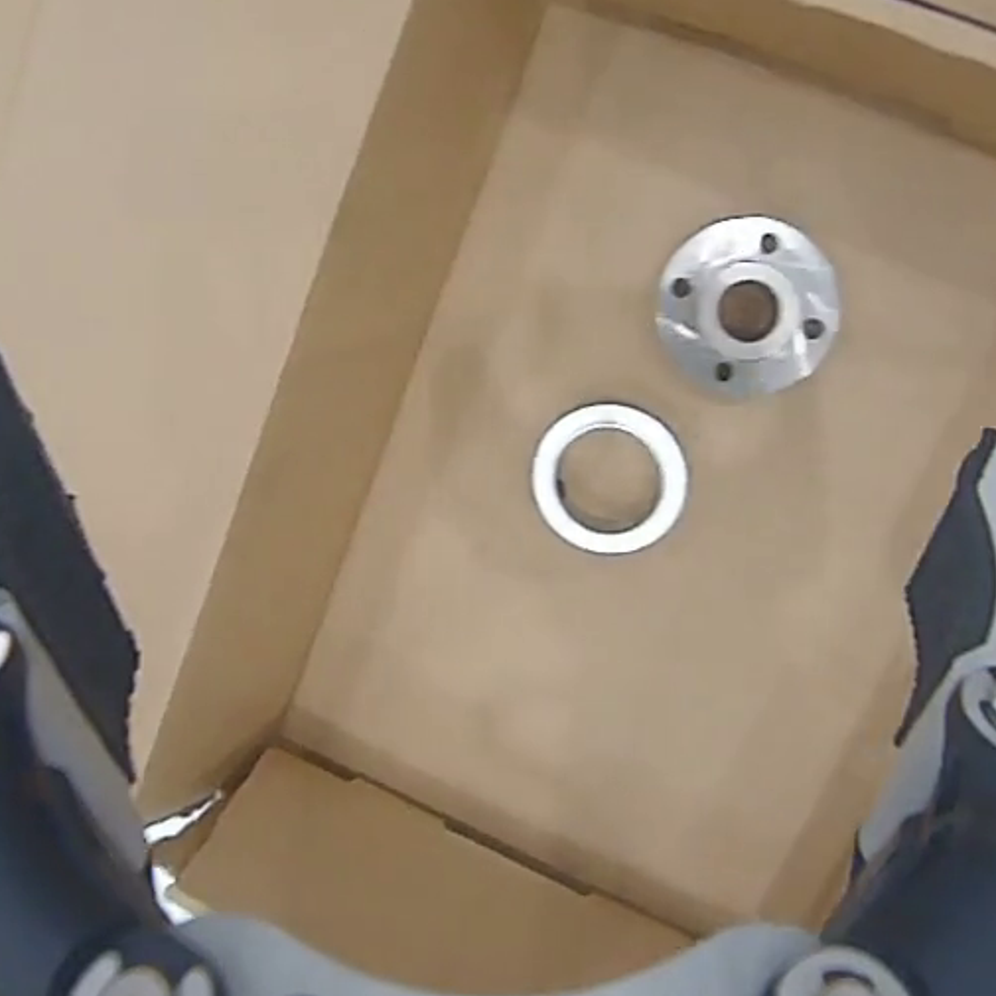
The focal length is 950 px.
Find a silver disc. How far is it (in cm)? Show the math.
Position in the image: (746, 302)
Opposite edges: (657, 306), (841, 306)
Size in the image = 841 − 657 = 184 px
Actual size ≈ 5.6 cm
Depth = focal length × actual size / size in the image = 950 × 5.6 / 184 = 28.9 cm
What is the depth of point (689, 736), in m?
0.32
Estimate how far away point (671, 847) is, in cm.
32.7
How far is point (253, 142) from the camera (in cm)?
28.4
